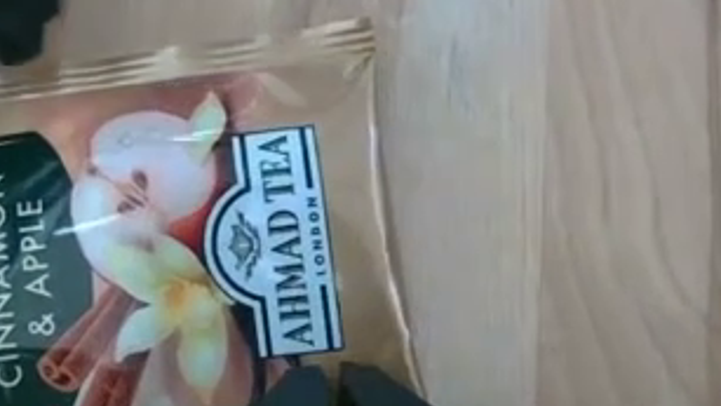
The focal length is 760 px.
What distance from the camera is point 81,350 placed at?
0.350ft

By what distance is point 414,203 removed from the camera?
0.389 feet

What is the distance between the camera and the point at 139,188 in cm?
11.5

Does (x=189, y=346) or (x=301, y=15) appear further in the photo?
(x=301, y=15)

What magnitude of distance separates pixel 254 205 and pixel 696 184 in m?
0.07

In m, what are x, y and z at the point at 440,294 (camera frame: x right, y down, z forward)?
(0.011, 0.014, 0.114)

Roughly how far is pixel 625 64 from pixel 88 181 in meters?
0.09

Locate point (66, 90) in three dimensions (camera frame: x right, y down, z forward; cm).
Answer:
(-4.8, -1.8, 12.0)

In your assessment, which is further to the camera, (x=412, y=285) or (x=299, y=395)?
(x=412, y=285)

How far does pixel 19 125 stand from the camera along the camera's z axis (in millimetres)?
117

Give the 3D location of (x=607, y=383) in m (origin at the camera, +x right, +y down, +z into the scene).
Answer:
(0.034, 0.026, 0.111)

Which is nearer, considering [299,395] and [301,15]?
[299,395]

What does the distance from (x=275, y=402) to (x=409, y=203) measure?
42 mm

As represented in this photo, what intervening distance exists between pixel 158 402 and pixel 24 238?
3.3 centimetres

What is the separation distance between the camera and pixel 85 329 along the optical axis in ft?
0.35

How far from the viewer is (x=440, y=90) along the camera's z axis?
4.97 inches

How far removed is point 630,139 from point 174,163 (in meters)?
0.07

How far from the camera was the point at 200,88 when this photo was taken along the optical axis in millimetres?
121

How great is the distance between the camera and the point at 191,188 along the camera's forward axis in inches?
4.55

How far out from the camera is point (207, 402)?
10.6cm
